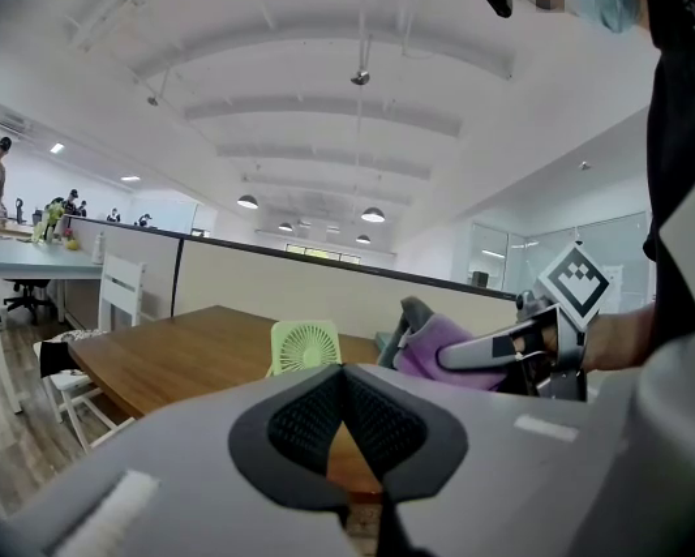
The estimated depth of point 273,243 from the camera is 622 cm.
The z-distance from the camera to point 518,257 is 342 cm.
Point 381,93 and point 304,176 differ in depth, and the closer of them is point 381,93.
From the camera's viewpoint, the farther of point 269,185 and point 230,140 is point 269,185.
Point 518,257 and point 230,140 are 685 cm apart.
